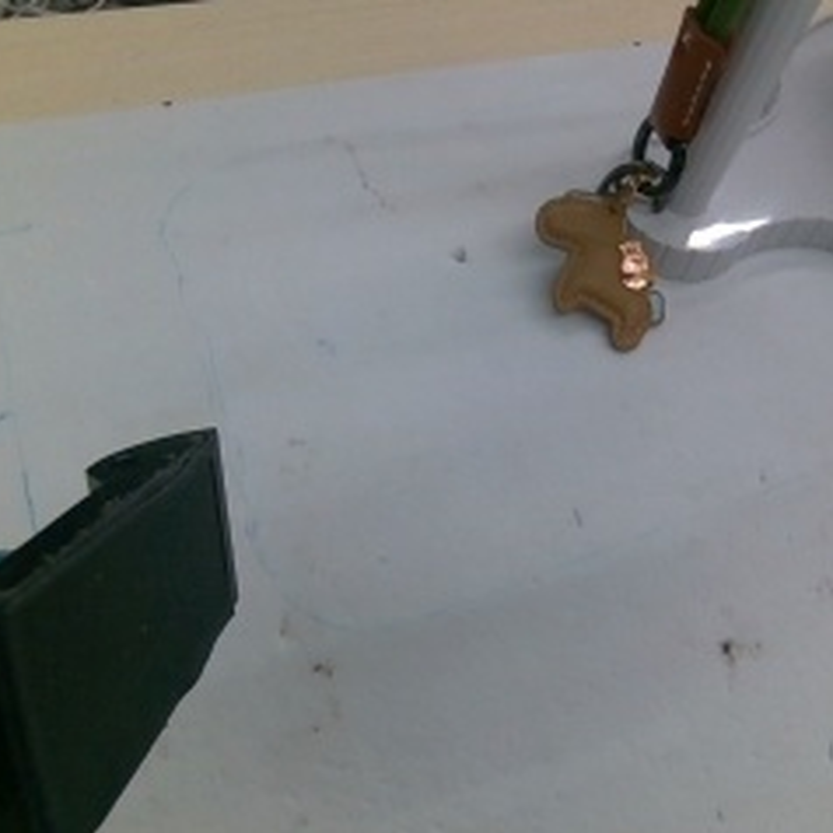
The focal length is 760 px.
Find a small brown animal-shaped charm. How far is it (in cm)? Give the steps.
Position in the image: (603, 285)
Edges: (580, 195), (617, 348)
Size in pixels = sqrt((617 - 580)**2 + (348 - 195)**2) = 157 px
True size ~ 5.4 cm
Distance = focal length * true size / size in pixels = 760 * 5.4 / 157 = 26.1 cm
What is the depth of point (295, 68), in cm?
31.5
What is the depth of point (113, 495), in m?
0.073
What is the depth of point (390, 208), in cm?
27.2
